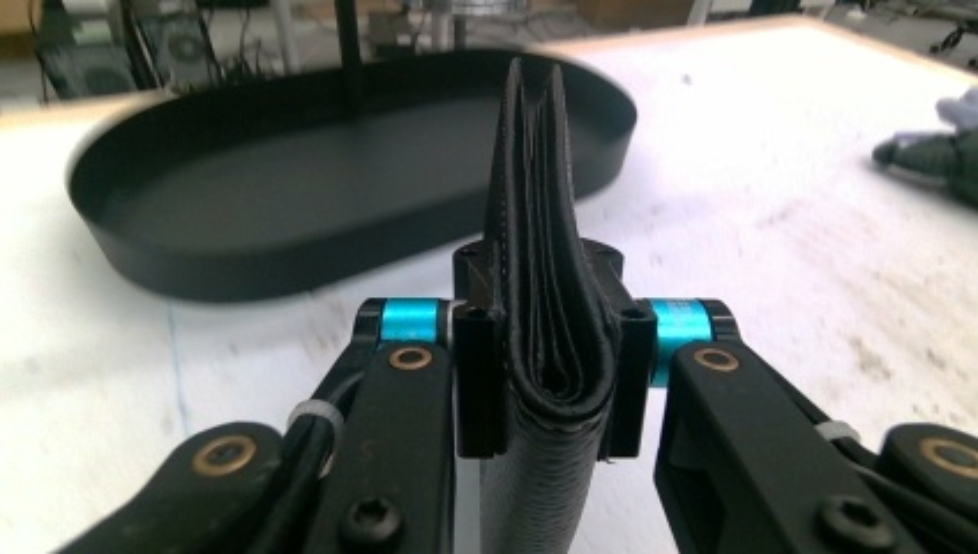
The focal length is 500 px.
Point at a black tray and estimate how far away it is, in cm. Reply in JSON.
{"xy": [264, 188], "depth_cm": 26.4}
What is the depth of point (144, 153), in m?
0.262
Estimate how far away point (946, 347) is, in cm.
21.8
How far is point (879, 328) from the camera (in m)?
0.223
